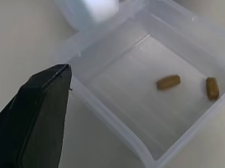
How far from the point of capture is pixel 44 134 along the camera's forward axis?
0.097 metres

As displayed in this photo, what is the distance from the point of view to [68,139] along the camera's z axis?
8.69 inches

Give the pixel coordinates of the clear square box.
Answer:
(154, 132)

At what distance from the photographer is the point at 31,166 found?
3.41 inches

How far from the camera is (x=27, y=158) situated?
84 millimetres

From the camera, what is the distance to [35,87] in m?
0.102

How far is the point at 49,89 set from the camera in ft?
0.342

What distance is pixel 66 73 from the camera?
121 mm
